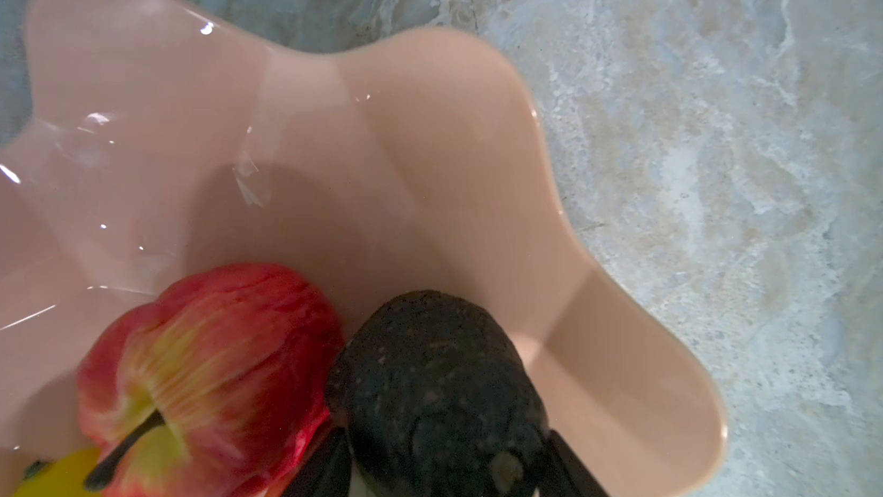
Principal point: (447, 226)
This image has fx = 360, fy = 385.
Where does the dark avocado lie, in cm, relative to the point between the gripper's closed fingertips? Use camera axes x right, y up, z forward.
[0.0, 1.9, -1.8]
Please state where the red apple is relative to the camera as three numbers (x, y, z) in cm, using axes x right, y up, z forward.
[-5.7, -3.2, 8.6]
